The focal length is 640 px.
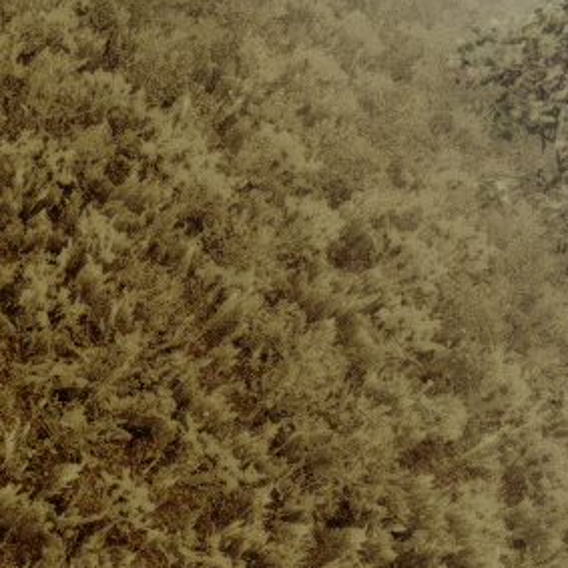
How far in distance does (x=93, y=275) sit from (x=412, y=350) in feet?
9.26

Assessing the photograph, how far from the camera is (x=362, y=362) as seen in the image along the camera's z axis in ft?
17.0

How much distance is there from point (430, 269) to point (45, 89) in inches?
135

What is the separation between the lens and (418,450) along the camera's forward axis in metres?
5.13

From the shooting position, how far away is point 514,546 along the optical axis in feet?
17.0

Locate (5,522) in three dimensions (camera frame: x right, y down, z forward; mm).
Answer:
(-1379, 1172, 3053)

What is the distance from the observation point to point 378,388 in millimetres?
4971

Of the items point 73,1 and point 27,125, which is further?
point 73,1

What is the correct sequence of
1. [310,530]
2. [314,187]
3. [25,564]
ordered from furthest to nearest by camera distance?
[314,187]
[310,530]
[25,564]

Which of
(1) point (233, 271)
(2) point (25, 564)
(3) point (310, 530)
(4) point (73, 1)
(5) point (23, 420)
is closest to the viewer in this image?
(2) point (25, 564)

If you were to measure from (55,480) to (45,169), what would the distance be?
1.97 metres

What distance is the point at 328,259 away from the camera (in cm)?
577

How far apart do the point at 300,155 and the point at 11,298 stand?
269 centimetres

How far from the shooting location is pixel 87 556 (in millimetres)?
3038

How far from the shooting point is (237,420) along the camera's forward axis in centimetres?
428

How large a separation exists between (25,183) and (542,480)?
4331 millimetres

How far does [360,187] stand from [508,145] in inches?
118

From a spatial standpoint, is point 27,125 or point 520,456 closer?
point 27,125

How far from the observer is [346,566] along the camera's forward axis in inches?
149

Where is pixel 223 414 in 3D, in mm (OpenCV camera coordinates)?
(-383, 777, 3890)

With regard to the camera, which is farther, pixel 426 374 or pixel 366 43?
pixel 366 43

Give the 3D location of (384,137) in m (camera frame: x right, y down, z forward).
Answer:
(1.02, -1.56, 6.94)

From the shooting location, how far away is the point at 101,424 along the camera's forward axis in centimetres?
327
